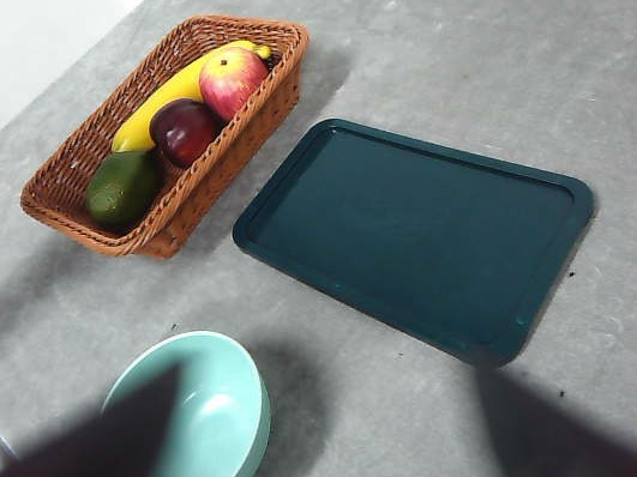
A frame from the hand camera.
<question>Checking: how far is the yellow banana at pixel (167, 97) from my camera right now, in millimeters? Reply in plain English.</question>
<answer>550 millimetres from the camera.</answer>
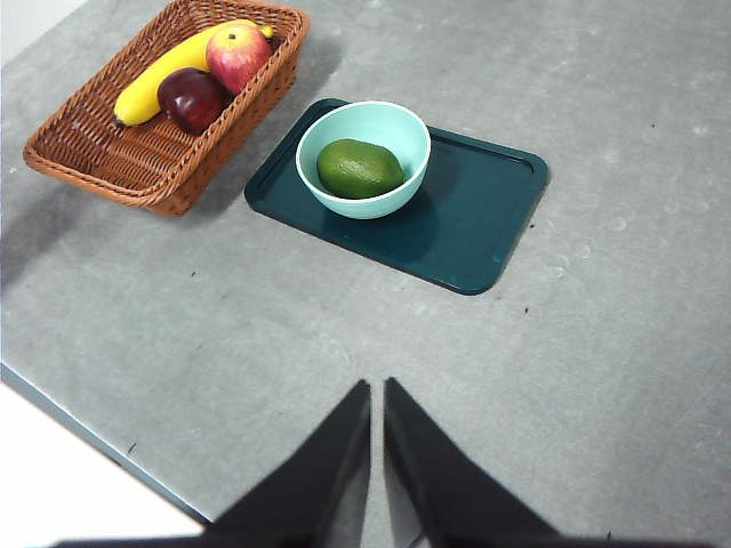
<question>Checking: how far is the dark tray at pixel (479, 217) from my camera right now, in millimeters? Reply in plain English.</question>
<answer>463 millimetres from the camera.</answer>
